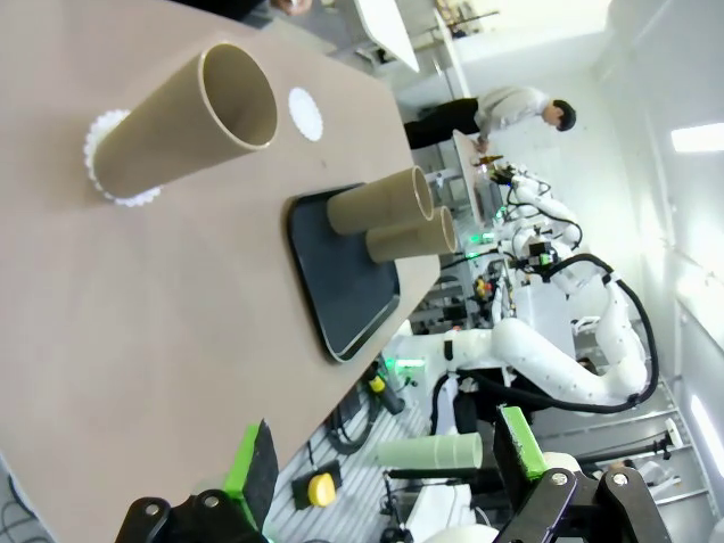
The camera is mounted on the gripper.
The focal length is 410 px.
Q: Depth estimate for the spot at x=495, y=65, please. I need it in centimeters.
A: 372.9 centimeters.
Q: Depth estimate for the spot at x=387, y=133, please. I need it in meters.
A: 1.041 meters.
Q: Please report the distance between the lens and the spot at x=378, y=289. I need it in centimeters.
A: 80.6 centimeters.
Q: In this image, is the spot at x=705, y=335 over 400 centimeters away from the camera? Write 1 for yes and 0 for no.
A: 0
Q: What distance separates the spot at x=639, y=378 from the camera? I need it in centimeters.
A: 83.7 centimeters.
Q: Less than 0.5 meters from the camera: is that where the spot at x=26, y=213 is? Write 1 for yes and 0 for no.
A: 1
